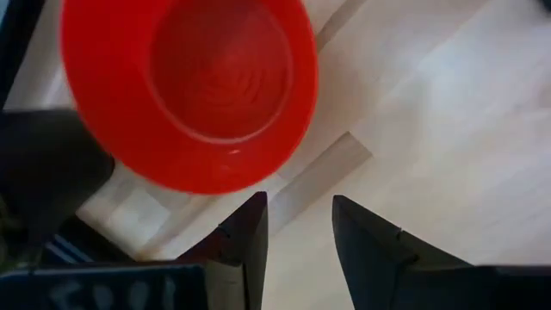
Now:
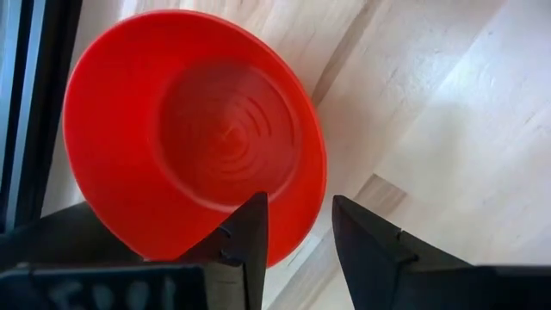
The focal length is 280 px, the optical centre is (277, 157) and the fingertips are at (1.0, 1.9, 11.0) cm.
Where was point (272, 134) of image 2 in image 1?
[266, 75]
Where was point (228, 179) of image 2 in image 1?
[212, 111]
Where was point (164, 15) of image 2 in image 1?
out of view
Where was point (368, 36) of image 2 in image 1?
[368, 6]
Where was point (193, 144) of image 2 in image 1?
[187, 68]
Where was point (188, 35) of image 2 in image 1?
out of view
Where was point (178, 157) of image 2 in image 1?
[169, 78]
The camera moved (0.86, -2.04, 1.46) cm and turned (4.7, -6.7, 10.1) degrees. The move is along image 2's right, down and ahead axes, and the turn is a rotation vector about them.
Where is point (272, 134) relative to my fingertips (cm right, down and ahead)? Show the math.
In image 1: (266, 75)
Lens distortion: small
Without the rotation = (266, 75) rotated by (-4.7, 6.7, -10.1) degrees = (287, 100)
Disparity in y = 100 - 134 = -34 px
Pixels from centre = 100 - 157 = -57 px
Depth = (focal length × move down - pixels from centre × move ahead) / disparity = (280 × (-2.04) - (-57) × 1.46) / (-34) = (-571.2 - (-83.22)) / (-34) = -487.98 / (-34) = 14.4 cm
Right of the camera = (x - centre x) × depth / focal length = (272 - 277) × 14.4 / 280 = -0.3 cm
Down from the camera = (y - centre y) × depth / focal length = (134 - 157) × 14.4 / 280 = -1.2 cm
From the fingertips = (right, down, depth) - fingertips = (-0.3, -1.2, 14.4) - (1.0, 1.9, 11.0) = (-1.3, -3.1, 3.4) cm
Is that point where the fingertips would close? no
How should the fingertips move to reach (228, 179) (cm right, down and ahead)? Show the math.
In image 1: (212, 111)
Lens distortion: small
Without the rotation = (212, 111) rotated by (-4.7, 6.7, -10.1) degrees = (241, 144)
Disparity in y = 144 - 179 = -35 px
Pixels from centre = 144 - 157 = -13 px
Depth = (focal length × move down - pixels from centre × move ahead) / disparity = (280 × (-2.04) - (-13) × 1.46) / (-35) = (-571.2 - (-18.98)) / (-35) = -552.22 / (-35) = 15.8 cm
Right of the camera = (x - centre x) × depth / focal length = (228 - 277) × 15.8 / 280 = -2.8 cm
Down from the camera = (y - centre y) × depth / focal length = (179 - 157) × 15.8 / 280 = 1.2 cm
From the fingertips = (right, down, depth) - fingertips = (-2.8, 1.2, 15.8) - (1.0, 1.9, 11.0) = (-3.8, -0.7, 4.8) cm
Is that point where the fingertips would close? no
